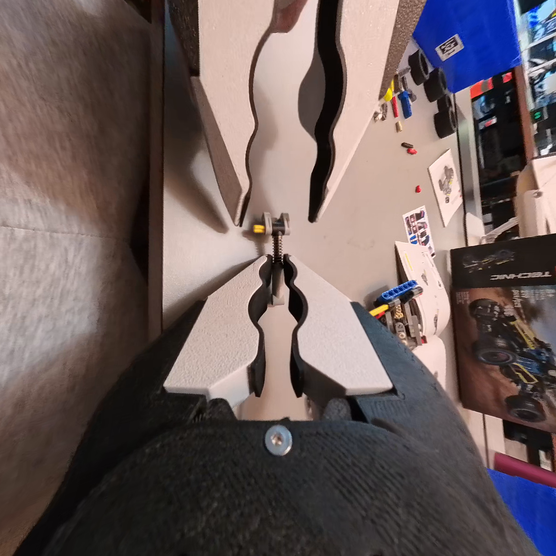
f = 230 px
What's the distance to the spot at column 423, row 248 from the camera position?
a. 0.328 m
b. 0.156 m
a
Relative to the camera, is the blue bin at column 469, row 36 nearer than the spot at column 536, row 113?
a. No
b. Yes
b
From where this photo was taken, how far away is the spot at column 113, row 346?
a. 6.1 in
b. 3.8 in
a
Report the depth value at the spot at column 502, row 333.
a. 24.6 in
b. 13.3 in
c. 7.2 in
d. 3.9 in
b
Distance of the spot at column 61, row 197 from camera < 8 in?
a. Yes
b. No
a
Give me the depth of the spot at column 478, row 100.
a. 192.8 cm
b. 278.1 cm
b
